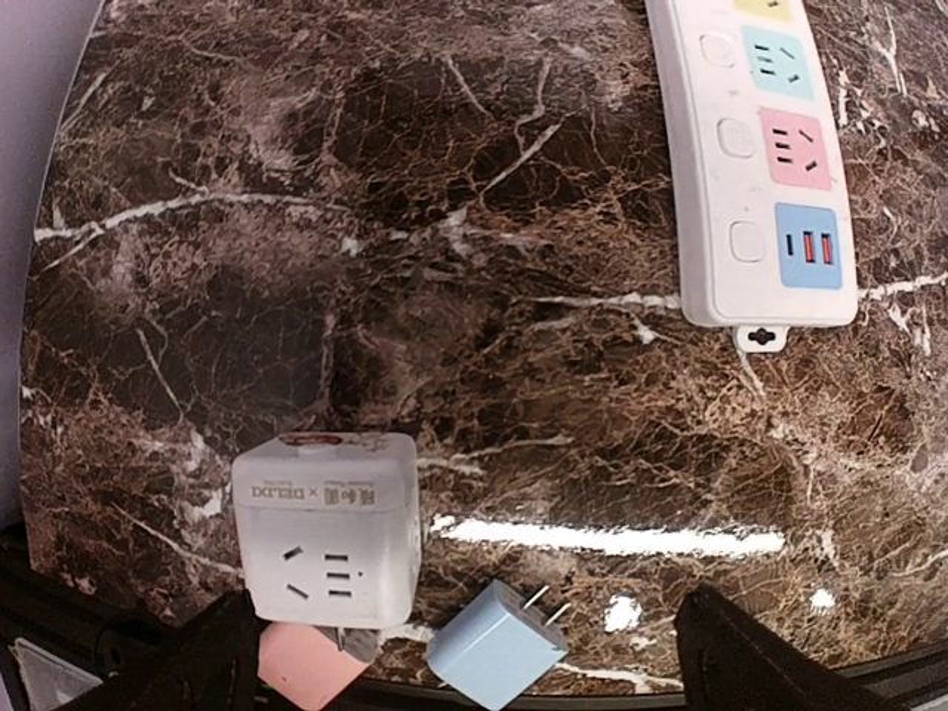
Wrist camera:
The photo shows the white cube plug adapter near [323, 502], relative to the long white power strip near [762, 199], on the left.
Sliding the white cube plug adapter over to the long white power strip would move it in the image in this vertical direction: up.
